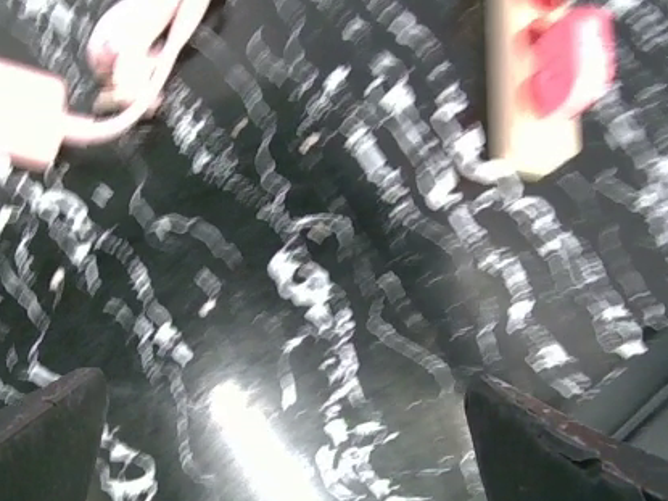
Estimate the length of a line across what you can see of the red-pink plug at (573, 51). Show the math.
Physical size: about 7.0 cm
Endpoints: (573, 8), (573, 116)
Size in the image = 116 - 8 = 108 px
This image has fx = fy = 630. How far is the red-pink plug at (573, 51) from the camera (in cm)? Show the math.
Depth = focal length * physical size / size in the image = 630 * 7.0 / 108 = 40.8 cm
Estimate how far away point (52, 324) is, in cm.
36.5
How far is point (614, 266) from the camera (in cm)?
47.4
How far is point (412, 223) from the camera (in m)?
0.438
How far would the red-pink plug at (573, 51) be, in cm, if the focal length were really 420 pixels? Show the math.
Depth = focal length * physical size / size in the image = 420 * 7.0 / 108 = 27.2 cm
